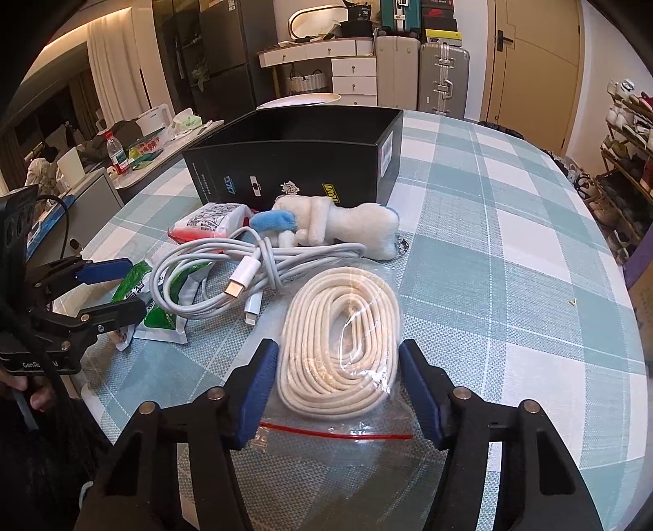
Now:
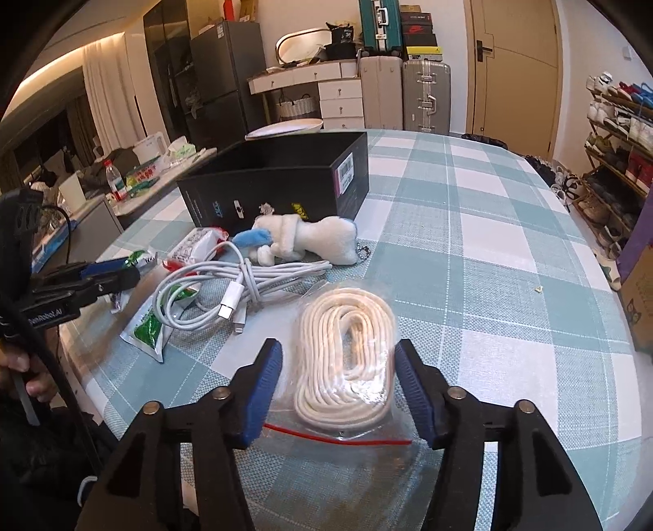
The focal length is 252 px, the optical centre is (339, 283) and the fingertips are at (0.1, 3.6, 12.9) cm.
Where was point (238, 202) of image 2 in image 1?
[256, 178]
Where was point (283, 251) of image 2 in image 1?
[313, 241]
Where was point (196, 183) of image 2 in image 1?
[205, 154]
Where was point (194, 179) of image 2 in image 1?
[202, 150]
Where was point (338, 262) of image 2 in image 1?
[376, 257]
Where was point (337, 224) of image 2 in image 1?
[378, 212]
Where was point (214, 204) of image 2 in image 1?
[225, 178]
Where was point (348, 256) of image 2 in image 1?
[387, 251]
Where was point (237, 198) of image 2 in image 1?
[254, 174]
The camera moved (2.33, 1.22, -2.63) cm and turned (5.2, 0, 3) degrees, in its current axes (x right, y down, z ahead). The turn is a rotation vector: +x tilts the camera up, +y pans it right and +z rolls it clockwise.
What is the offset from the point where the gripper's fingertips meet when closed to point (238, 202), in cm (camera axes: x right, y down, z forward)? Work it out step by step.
Match in image 1: (256, 178)
Lens distortion: too large to triangulate
Depth ≈ 20.8 cm
Right of the camera ≈ -9.1 cm
Down from the camera ≈ -7.4 cm
From the fingertips = (right, down, depth) - fingertips = (-9.1, -7.4, 20.8) - (0.1, 3.6, 12.9) = (-9.2, -11.0, 7.9) cm
Between the fingers? no
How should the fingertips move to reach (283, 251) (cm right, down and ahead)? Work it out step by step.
Match in image 1: (313, 241)
Lens distortion: small
Corrected for the turn = (313, 241) rotated by (-5.2, 0, -3) degrees = (312, 266)
Disparity in x = 312 - 283 = 29 px
Pixels from centre = 312 - 339 = -27 px
Depth = (focal length * move right - pixels from centre * move ahead) / disparity = (252 * 2.33 - (-27) * (-2.63)) / 29 = (587.16 - 71.01) / 29 = 516.15 / 29 = 17.8 cm
Right of the camera = (x - centre x) * depth / focal length = (283 - 339) * 17.8 / 252 = -4.0 cm
Down from the camera = (y - centre y) * depth / focal length = (251 - 283) * 17.8 / 252 = -2.3 cm
From the fingertips = (right, down, depth) - fingertips = (-4.0, -2.3, 17.8) - (0.1, 3.6, 12.9) = (-4.1, -5.9, 4.9) cm
Between the fingers? no
